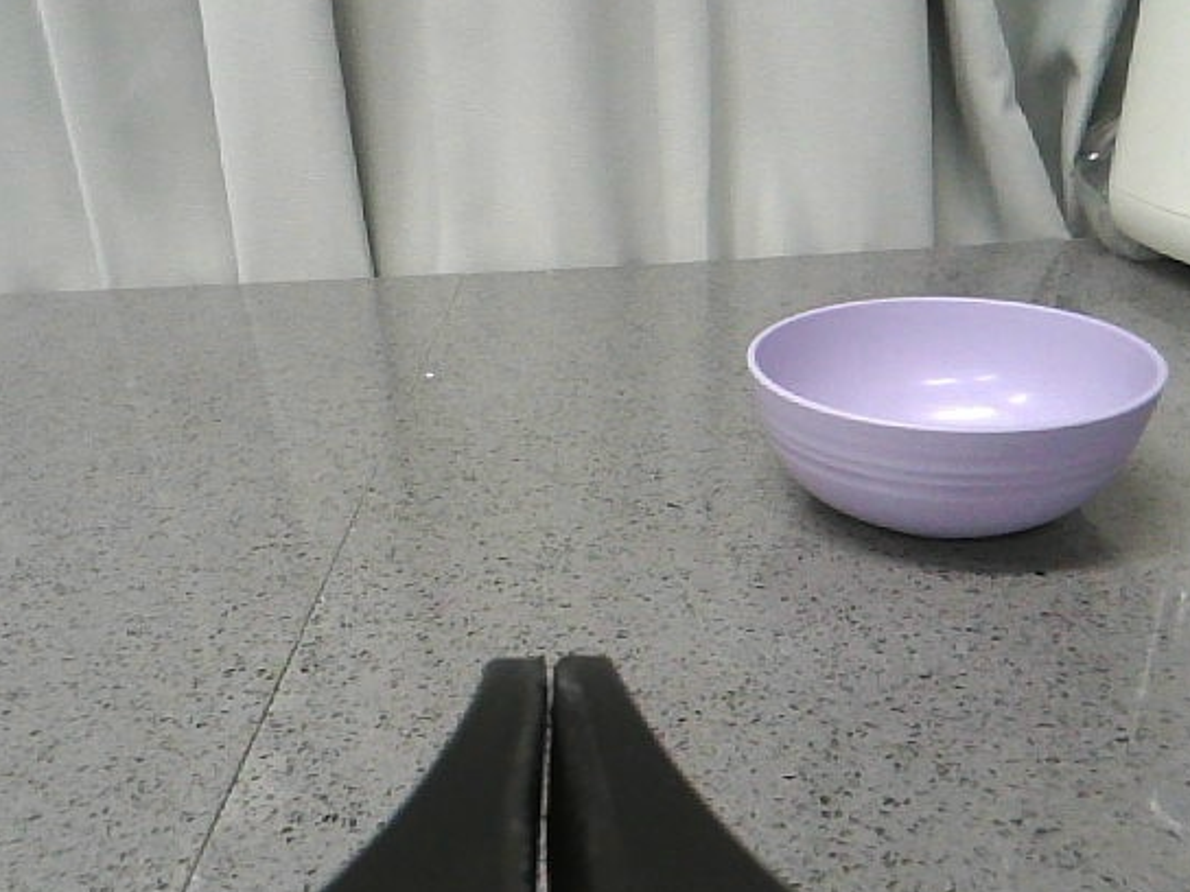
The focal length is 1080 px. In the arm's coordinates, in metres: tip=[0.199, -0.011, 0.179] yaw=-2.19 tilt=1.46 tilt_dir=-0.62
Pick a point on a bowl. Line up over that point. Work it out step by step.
Bowl: at (970, 455)
Where the gripper would land: below the picture
Error right in the picture ≈ 0.131 m
Error up in the picture ≈ 0.205 m
Picture right, in the arm's axes = (cos(yaw), sin(yaw)) = (cos(-2.19), sin(-2.19)) = (-0.580, -0.814)
Picture up, in the arm's axes = (-sin(yaw), cos(yaw)) = (0.814, -0.580)
Move = error right × picture right + error up × picture up = 0.131 × (-0.580, -0.814) + 0.205 × (0.814, -0.580) = (0.091, -0.226) m
Goal = tip + move = (0.199, -0.011) + (0.091, -0.226) = (0.290, -0.237) m
Length of the move = √(0.091² + (-0.226)²) = 0.244 m
Lined up before moving (within 0.02 m)? 0.244 ≥ 0.02, so no
